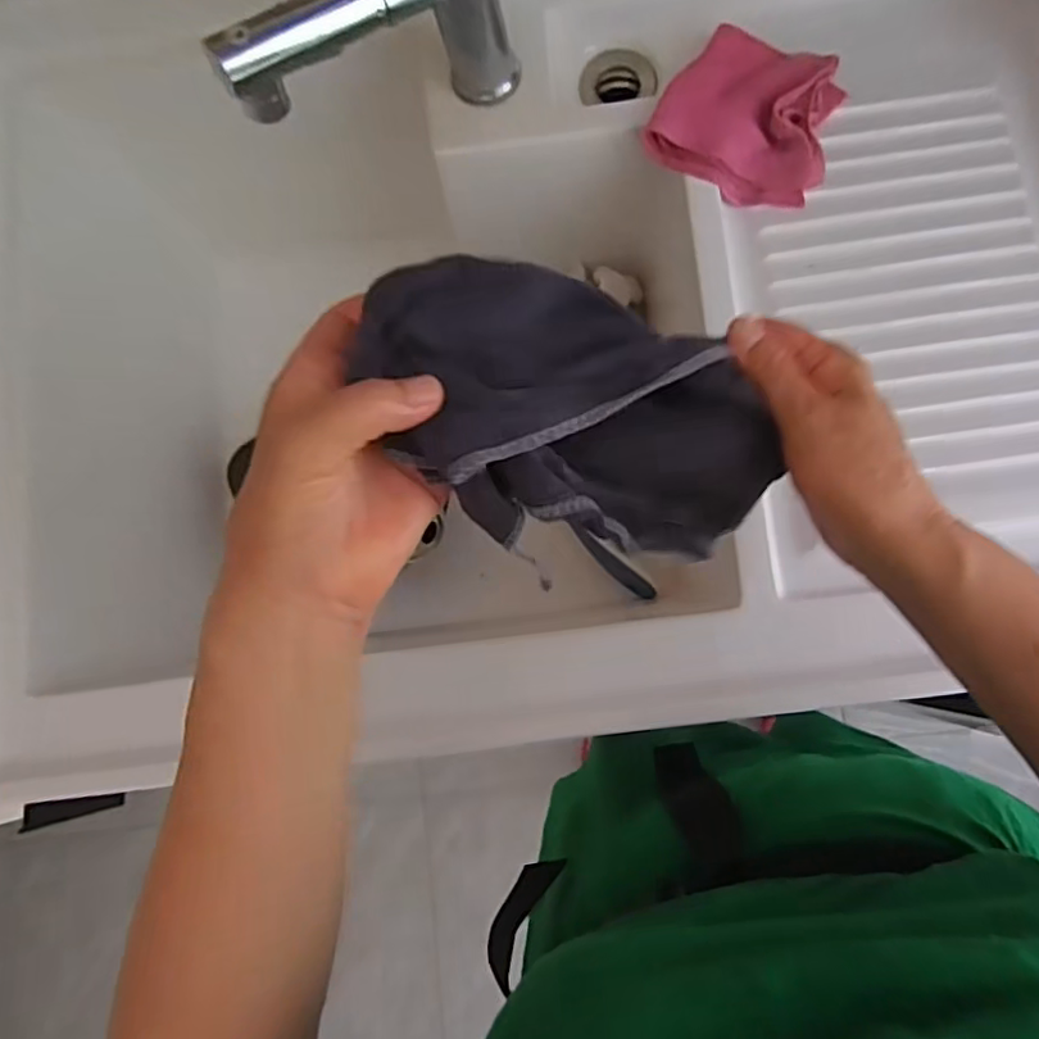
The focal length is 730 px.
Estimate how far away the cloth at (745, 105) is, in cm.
52.9
